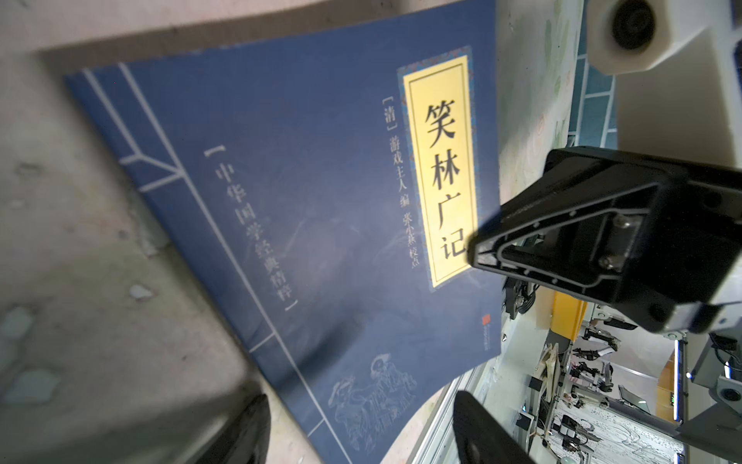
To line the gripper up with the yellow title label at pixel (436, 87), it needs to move 2.9cm right.
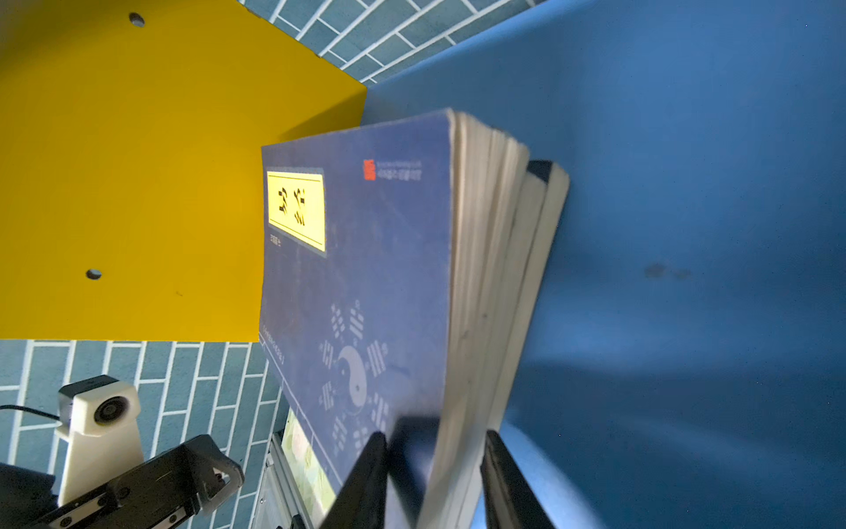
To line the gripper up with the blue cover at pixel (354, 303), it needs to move 2.7cm left.
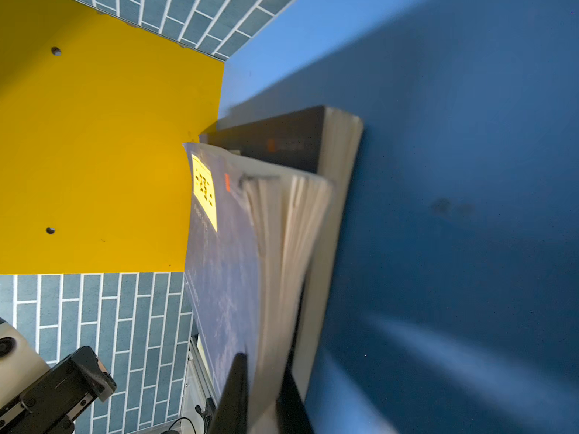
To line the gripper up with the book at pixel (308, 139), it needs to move 2.1cm right.
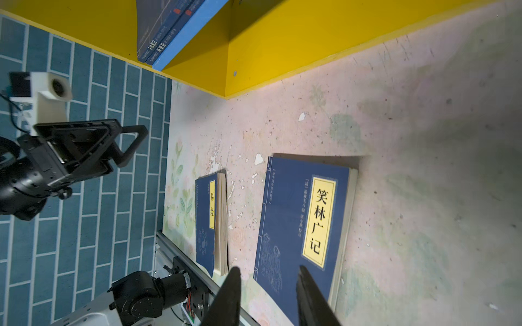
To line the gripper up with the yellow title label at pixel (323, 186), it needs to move 7.0cm right.
